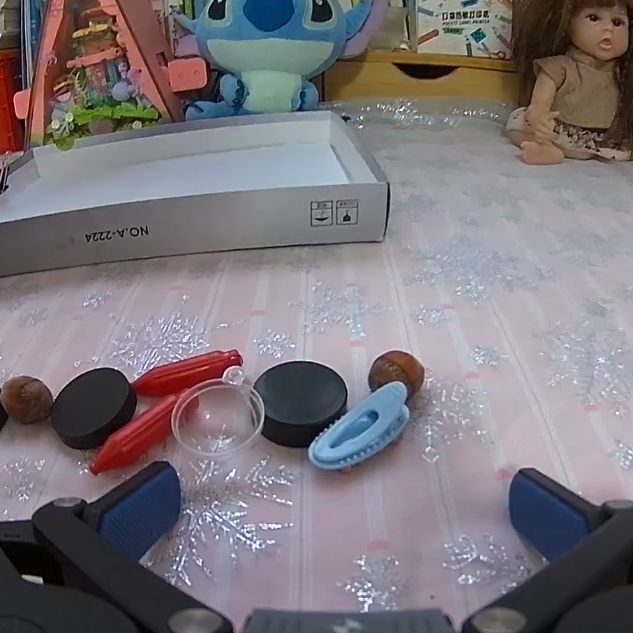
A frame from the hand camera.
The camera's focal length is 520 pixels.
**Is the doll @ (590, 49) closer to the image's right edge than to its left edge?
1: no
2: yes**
2

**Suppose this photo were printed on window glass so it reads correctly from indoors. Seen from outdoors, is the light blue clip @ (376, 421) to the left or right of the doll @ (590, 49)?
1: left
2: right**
2

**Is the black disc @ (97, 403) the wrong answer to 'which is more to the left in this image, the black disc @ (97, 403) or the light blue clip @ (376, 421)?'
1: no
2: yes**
1

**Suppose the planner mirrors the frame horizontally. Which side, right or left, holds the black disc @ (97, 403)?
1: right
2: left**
1

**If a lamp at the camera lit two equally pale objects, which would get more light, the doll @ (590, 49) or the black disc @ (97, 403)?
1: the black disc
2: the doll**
1

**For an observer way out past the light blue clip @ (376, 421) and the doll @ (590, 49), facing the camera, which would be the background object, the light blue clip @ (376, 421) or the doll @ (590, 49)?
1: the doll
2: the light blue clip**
2

